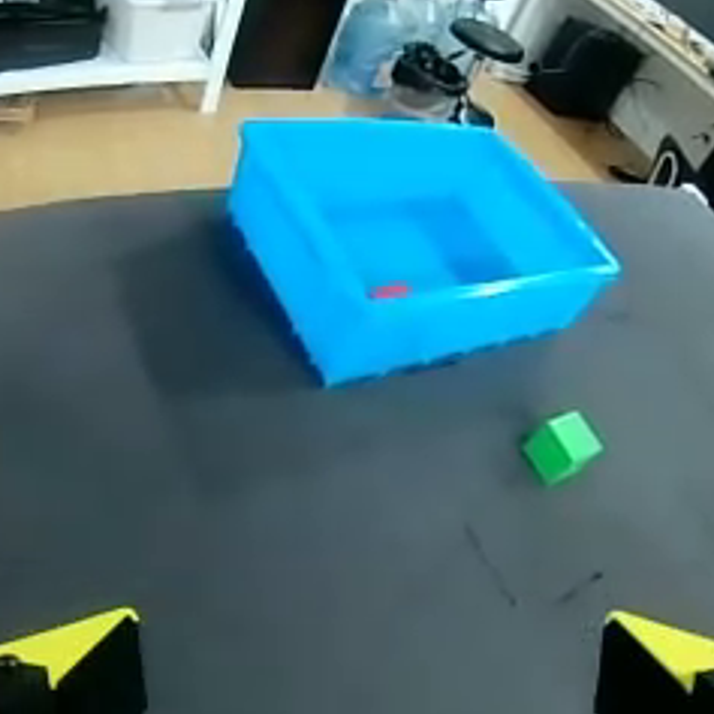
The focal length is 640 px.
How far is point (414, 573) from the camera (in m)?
0.304
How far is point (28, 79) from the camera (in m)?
1.361
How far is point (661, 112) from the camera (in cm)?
262.6
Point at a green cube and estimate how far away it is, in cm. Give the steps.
Pixel: (558, 444)
Opposite edges: (530, 467), (593, 425)
Span in pixels = sqrt((593 - 530)**2 + (467 - 425)**2) = 76 px
Physical span ~ 4.6 cm
Depth = focal length * physical span / span in pixels = 640 * 4.6 / 76 = 38.7 cm
